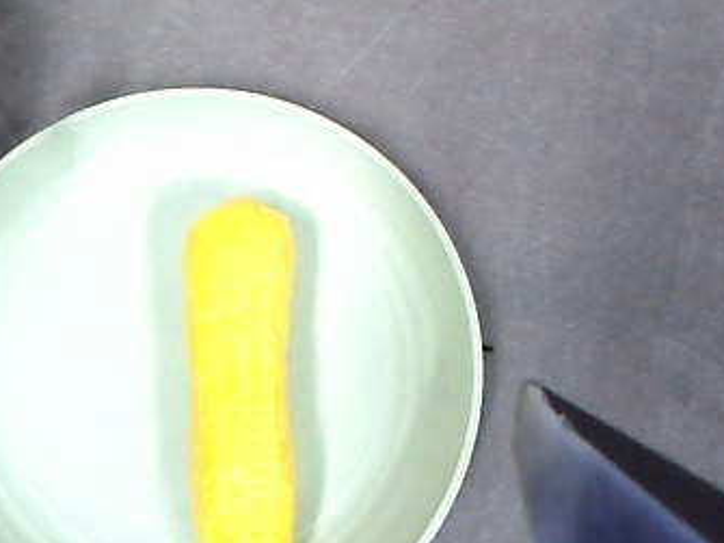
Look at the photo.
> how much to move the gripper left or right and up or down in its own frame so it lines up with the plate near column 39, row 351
Shift 77 mm to the left and 103 mm down.
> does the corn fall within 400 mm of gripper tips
Yep.
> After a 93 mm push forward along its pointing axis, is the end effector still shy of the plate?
Yep.
